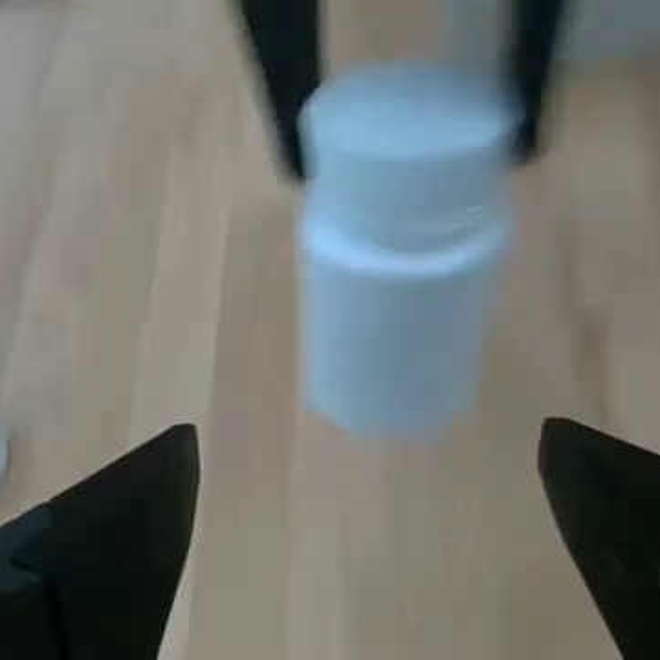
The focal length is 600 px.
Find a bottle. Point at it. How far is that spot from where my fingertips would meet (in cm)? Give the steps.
Where the fingertips would meet: at (366, 440), depth ~ 11.0 cm
Bottle: at (409, 120), depth ~ 9.0 cm
Forward = object depth - fingertip depth = 9.0 - 11.0 = -2.0 cm
Right of the fingertips ~ 0.5 cm
Down from the fingertips ~ -5.2 cm
Total distance = sqrt(forward**2 + right**2 + down**2) = sqrt((-2.0)**2 + 0.5**2 + (-5.2)**2) = 5.6 cm
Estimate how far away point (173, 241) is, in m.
0.360
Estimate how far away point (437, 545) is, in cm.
25.9
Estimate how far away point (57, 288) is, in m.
0.370
